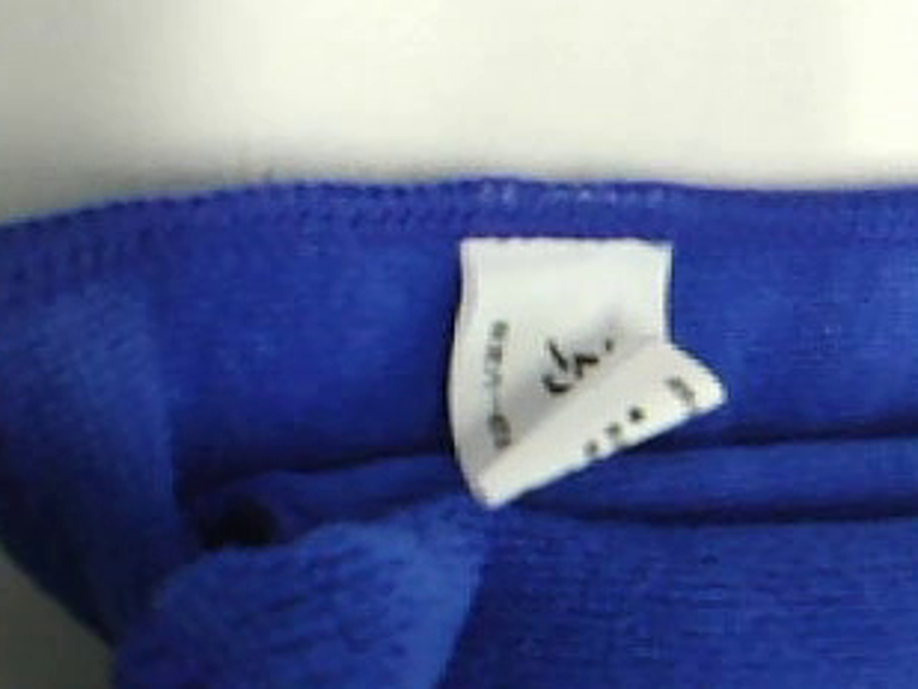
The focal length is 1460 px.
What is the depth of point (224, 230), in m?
0.133
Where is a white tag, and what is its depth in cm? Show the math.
Position in the image: (568, 372)
Endpoints: (521, 239), (602, 456)
Size in pixels = √((602 - 521)² + (456 - 239)²) = 232 px
True size ≈ 2.3 cm
Distance from the camera = focal length · true size / size in pixels = 1460 · 2.3 / 232 = 14.5 cm
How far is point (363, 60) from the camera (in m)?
0.140
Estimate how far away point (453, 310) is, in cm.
14.3
